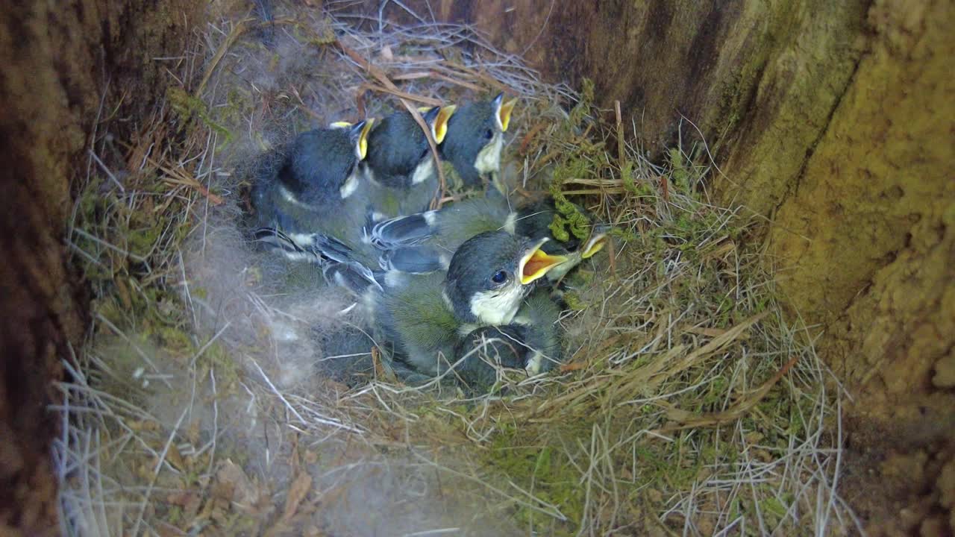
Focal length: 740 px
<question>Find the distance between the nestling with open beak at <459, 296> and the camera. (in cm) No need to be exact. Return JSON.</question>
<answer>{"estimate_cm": 22}</answer>
